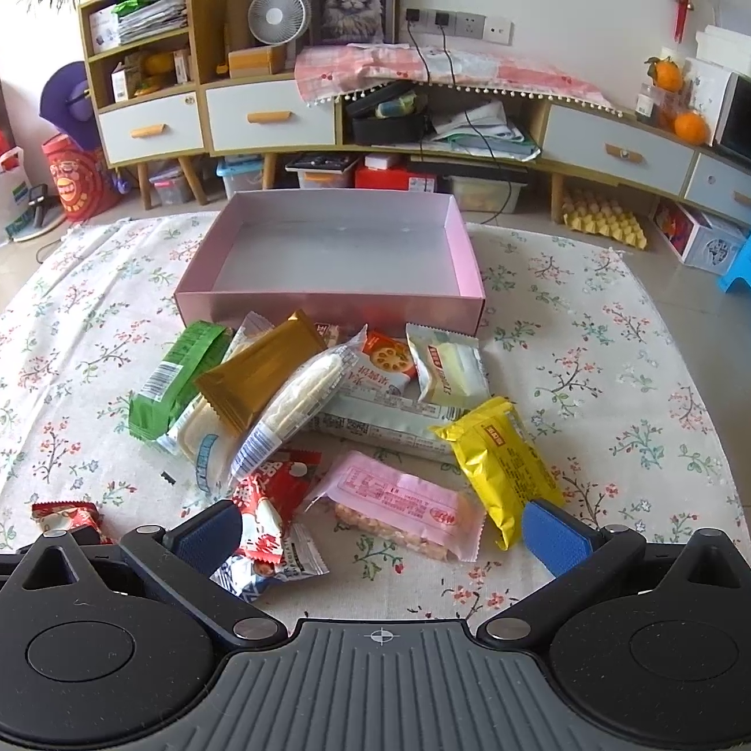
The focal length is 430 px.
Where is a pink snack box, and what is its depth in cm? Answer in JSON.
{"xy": [406, 509], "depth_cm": 23.5}
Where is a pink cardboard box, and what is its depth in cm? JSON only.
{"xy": [383, 259], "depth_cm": 43.2}
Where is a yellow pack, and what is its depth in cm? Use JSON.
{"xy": [505, 470], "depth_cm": 24.2}
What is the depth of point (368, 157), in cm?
107.6
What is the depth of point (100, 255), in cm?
44.8
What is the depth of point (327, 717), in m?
0.040
